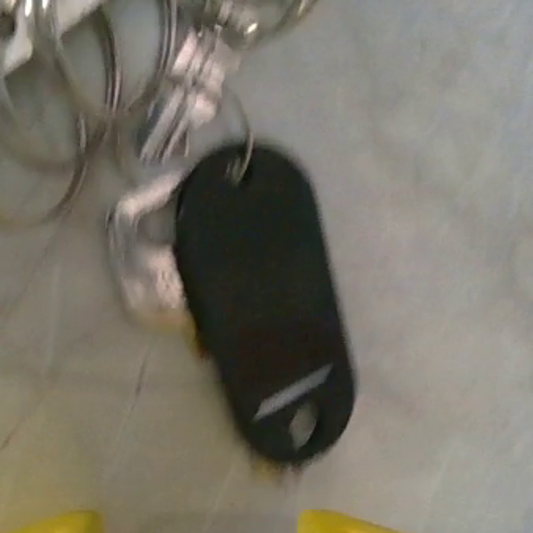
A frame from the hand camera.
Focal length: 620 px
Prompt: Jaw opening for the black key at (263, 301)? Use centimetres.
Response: About 2.1 centimetres

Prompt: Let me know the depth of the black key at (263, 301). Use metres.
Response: About 0.087 metres

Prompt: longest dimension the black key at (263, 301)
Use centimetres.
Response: About 4.9 centimetres

